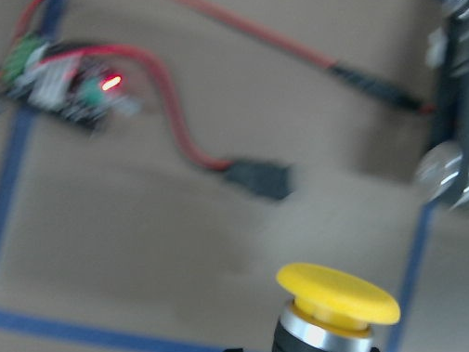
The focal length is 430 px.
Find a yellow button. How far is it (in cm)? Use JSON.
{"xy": [331, 295], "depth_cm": 13.1}
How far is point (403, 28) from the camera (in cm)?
26.3
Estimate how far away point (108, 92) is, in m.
0.23
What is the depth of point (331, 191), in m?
0.26
